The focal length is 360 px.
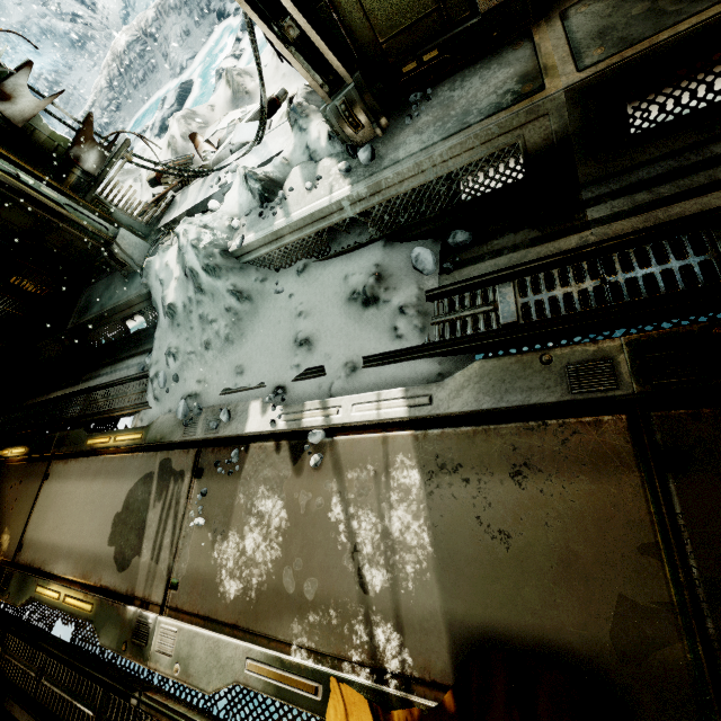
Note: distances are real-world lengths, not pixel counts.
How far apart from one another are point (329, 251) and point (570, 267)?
204cm

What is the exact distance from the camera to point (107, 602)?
11.4 feet

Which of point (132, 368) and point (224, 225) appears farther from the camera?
point (132, 368)

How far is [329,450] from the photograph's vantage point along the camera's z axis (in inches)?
110

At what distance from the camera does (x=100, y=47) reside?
2186 cm

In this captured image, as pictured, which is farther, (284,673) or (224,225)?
(224,225)

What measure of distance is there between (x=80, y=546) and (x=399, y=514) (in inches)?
162

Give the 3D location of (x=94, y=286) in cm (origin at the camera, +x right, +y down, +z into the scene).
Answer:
(-440, -122, 595)

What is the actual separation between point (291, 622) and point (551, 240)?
124 inches

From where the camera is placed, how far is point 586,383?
1.99 meters

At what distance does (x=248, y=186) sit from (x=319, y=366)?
88.5 inches

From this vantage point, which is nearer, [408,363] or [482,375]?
[482,375]

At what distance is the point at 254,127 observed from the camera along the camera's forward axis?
474 cm

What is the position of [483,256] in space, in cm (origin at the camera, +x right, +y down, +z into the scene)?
(92, -78, 269)

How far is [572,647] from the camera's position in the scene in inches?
65.6

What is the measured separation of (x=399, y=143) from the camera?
2.99 meters

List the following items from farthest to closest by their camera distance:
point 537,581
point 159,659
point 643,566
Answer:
point 159,659 > point 537,581 > point 643,566

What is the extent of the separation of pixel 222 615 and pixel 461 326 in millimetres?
2836

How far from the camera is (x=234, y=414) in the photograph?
3490 millimetres

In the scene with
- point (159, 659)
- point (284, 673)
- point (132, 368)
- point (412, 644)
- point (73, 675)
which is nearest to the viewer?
point (412, 644)

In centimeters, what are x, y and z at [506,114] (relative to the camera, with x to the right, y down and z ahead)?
(100, -169, 248)

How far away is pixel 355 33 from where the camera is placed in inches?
112

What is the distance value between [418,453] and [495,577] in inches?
31.2
